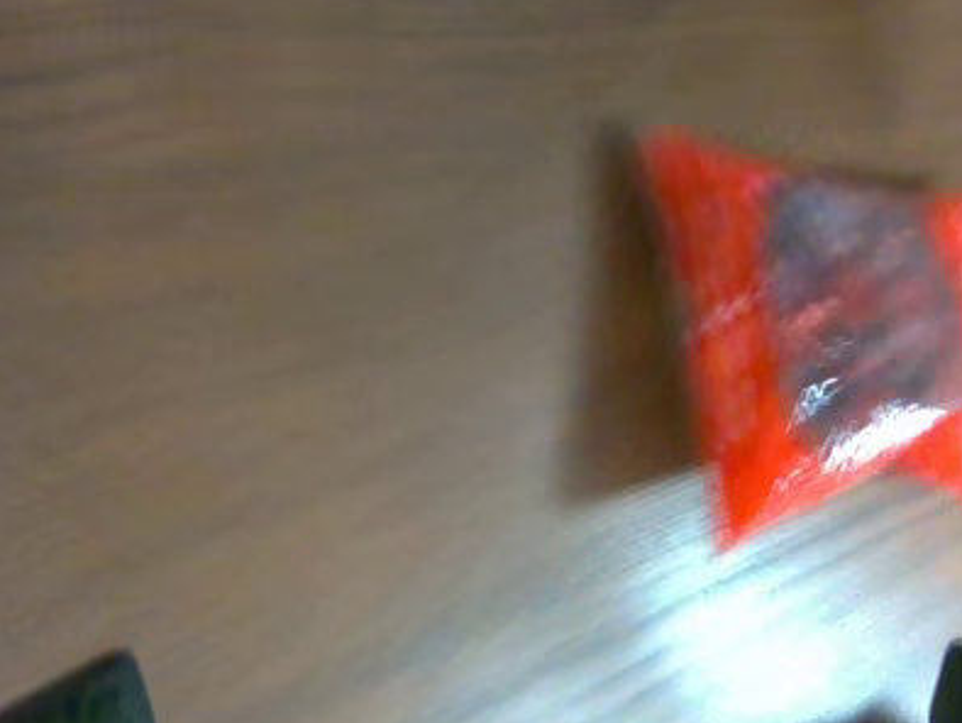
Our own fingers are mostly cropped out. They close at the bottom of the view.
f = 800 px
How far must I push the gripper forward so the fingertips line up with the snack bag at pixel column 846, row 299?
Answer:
About 14.4 cm
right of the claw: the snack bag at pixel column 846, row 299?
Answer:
Yes
